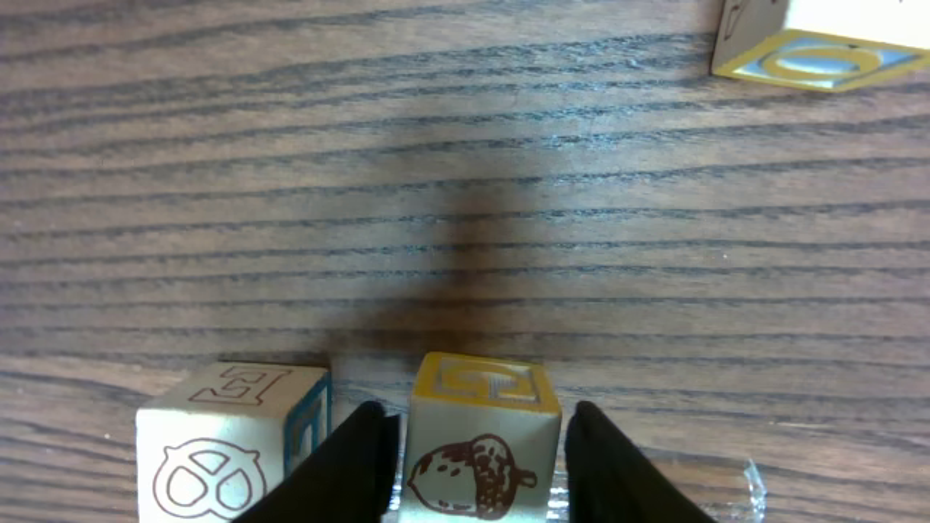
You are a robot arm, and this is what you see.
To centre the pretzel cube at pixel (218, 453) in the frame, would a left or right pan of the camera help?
left
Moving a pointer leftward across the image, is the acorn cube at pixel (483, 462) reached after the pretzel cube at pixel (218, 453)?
no
